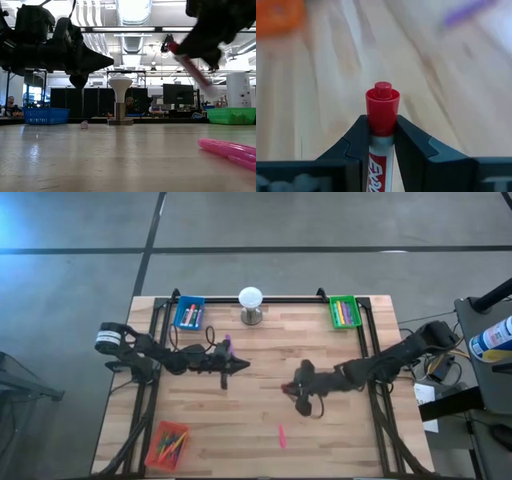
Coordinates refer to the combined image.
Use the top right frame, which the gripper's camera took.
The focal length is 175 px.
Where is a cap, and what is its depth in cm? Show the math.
Position in the image: (382, 127)
Endpoints: (382, 81), (382, 136)
Span in pixels = 136 - 81 = 55 px
Actual span ~ 2.9 cm
Depth = focal length * actual span / span in pixels = 175 * 2.9 / 55 = 9.2 cm
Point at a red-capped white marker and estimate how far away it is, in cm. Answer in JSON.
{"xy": [382, 106], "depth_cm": 8.8}
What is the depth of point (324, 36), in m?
0.385
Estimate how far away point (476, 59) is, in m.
0.266
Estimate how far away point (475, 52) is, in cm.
27.2
